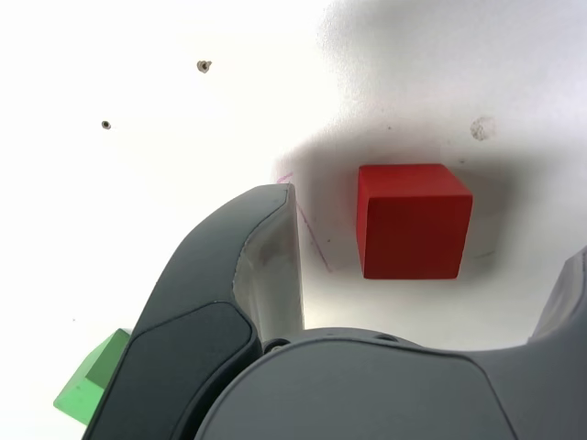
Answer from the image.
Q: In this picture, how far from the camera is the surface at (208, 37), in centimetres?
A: 15.2 cm
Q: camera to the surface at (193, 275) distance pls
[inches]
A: 3.3 in
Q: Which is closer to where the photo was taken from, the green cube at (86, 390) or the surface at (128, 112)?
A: the surface at (128, 112)
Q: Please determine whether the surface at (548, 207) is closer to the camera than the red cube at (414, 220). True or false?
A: false
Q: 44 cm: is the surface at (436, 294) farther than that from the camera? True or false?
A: false
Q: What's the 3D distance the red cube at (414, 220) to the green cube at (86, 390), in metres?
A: 0.203 m
